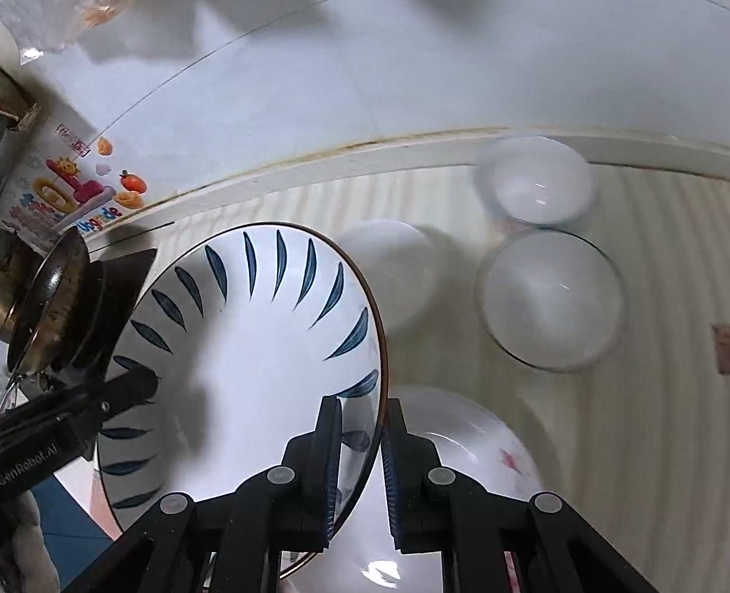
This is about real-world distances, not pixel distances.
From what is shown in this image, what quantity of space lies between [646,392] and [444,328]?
191 millimetres

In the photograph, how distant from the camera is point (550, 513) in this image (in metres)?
0.058

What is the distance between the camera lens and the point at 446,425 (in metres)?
0.245

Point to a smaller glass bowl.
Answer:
(536, 181)

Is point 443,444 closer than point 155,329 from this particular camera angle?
No

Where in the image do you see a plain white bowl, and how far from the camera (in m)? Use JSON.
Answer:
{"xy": [389, 268], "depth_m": 0.353}

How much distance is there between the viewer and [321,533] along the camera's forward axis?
0.061 m

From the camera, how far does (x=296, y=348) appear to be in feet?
0.497

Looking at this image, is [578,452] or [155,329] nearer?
[155,329]

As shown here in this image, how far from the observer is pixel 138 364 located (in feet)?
0.546

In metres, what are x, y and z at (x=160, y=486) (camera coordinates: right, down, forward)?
(-0.112, 0.102, 0.147)

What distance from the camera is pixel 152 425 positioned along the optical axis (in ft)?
0.527

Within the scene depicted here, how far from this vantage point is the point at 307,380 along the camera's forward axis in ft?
0.471

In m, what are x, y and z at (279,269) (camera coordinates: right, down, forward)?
(-0.041, -0.013, 0.165)

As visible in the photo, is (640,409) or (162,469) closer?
(162,469)

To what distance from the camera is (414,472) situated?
3.07 inches

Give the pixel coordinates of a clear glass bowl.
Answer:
(549, 297)

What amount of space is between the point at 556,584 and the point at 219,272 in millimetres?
191

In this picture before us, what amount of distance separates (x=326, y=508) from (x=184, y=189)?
1.913 ft

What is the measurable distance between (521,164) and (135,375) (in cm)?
36.0
